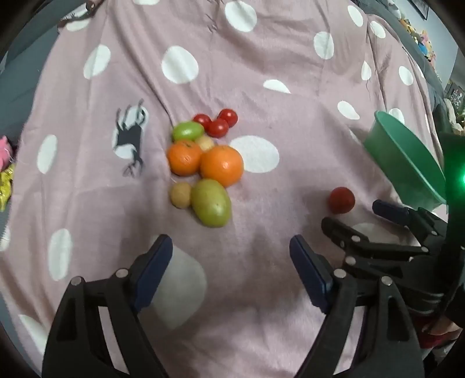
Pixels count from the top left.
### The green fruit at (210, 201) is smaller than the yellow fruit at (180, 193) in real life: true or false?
False

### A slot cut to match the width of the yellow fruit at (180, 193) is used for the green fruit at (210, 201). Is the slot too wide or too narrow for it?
Too narrow

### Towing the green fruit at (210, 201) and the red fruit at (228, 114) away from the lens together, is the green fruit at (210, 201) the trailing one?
Yes

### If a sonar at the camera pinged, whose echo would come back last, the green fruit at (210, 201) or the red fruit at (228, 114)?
The red fruit

